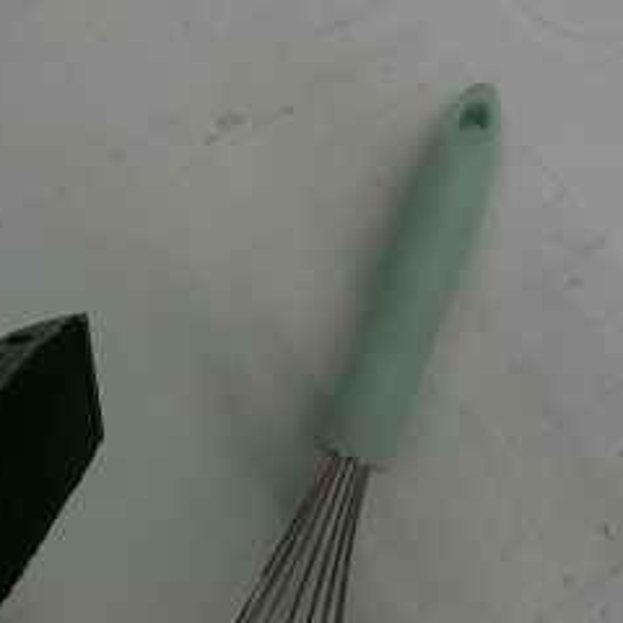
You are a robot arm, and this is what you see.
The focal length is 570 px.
When the mint-green handle is spotted before the whisk during a straight side-to-side glance across the photo, toward which side, left or right, is the glance moving?
left
After a horizontal flip of the picture, would the whisk sit further to the right or left than the mint-green handle?
right
